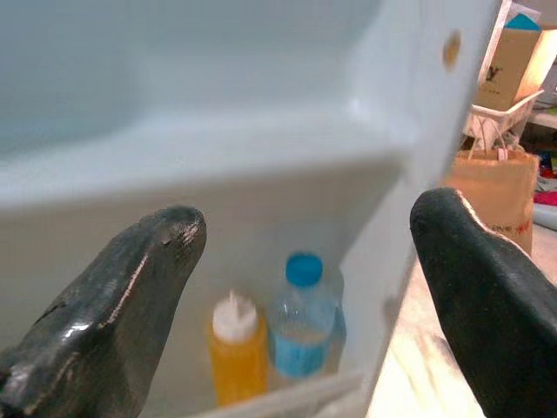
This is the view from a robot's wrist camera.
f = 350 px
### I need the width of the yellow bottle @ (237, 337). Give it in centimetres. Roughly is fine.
5 centimetres

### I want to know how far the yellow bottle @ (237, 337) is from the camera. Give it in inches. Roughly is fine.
11 inches

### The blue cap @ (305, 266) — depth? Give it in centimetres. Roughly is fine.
28 centimetres

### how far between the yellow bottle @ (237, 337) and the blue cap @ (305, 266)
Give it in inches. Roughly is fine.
3 inches

